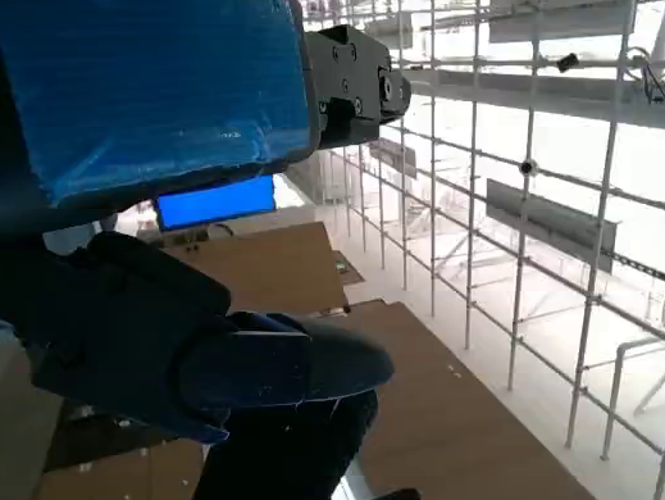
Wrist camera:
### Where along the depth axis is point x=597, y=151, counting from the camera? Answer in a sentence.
From the viewpoint of this photo, point x=597, y=151 is 2.53 m away.

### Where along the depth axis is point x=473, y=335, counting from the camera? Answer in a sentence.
From the viewpoint of this photo, point x=473, y=335 is 3.34 m away.

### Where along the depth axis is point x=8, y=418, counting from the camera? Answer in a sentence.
From the viewpoint of this photo, point x=8, y=418 is 2.13 m away.

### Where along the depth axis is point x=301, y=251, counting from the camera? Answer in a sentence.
From the viewpoint of this photo, point x=301, y=251 is 3.66 m away.

